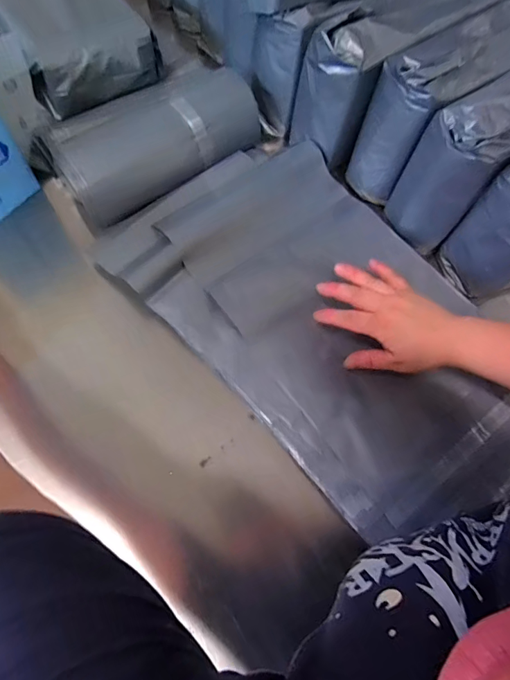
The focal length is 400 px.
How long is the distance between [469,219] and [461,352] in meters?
0.191

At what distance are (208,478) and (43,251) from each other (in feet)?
1.427

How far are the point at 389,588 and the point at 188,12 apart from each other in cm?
88.7

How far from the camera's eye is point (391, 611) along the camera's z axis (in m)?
0.208

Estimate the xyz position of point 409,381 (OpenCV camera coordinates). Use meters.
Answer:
(0.181, 0.049, 0.469)

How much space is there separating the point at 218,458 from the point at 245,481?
0.038 m

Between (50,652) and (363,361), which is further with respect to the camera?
(363,361)

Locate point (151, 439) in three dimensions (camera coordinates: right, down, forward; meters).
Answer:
(-0.112, 0.107, 0.432)

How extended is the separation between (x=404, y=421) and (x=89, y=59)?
2.032 feet

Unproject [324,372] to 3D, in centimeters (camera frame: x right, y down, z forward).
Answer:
(8.1, 3.8, 46.4)

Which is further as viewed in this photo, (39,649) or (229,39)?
(229,39)

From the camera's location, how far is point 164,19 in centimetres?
77.5

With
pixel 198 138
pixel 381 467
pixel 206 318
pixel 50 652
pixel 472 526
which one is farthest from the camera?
pixel 198 138

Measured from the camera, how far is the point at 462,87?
1.466 ft

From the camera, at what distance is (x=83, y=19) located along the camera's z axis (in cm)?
57.0

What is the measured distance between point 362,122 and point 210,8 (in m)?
0.342

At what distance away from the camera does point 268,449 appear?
44.4 centimetres

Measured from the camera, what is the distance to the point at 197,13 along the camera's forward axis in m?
0.686

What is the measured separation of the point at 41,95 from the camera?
558 mm

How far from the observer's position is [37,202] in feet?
1.918

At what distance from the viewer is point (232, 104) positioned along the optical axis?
545mm

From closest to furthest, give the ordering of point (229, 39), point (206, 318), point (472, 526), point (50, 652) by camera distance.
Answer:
point (50, 652)
point (472, 526)
point (206, 318)
point (229, 39)

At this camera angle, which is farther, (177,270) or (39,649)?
(177,270)
